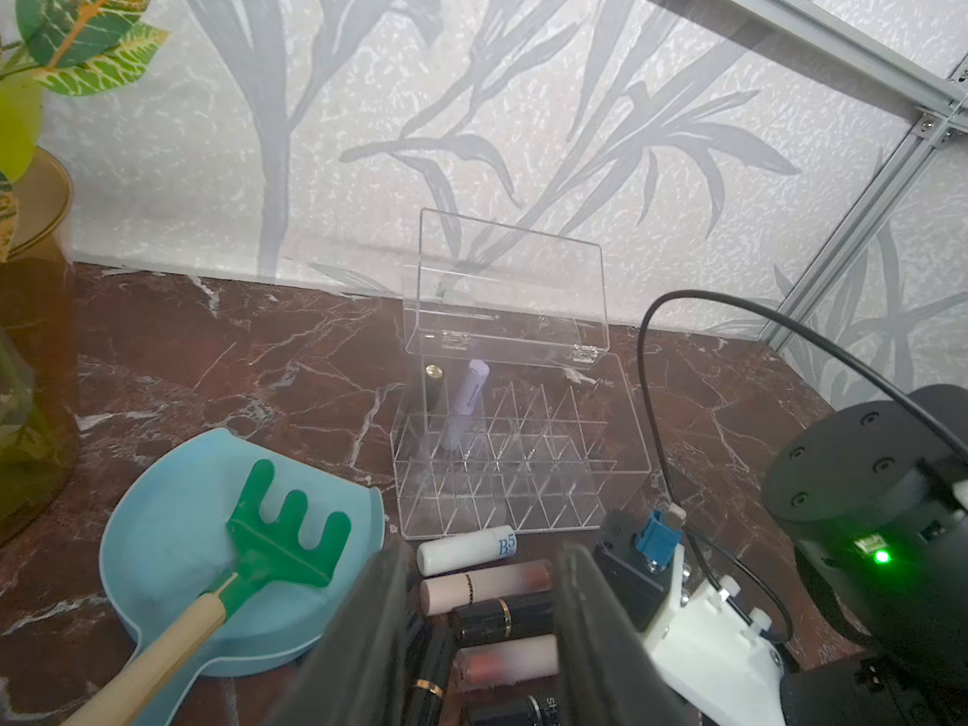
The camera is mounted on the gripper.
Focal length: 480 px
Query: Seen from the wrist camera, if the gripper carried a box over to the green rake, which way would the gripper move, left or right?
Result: left
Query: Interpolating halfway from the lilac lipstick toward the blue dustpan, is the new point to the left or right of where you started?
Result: left
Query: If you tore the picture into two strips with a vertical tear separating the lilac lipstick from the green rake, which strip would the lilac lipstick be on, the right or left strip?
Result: right
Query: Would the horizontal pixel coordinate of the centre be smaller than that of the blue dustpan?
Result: no
